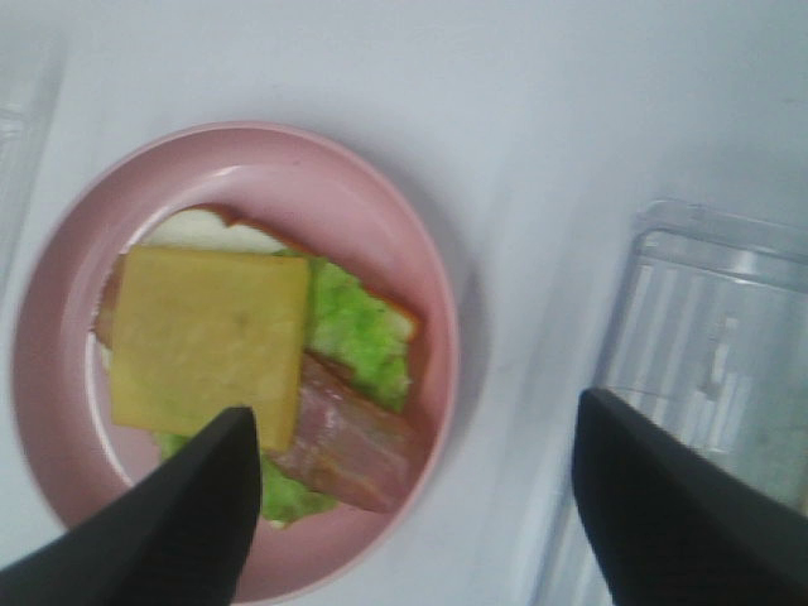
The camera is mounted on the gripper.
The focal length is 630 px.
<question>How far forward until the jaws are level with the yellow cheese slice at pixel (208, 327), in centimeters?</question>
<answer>14.6 cm</answer>
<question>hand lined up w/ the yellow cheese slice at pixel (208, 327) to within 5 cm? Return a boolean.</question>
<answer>false</answer>
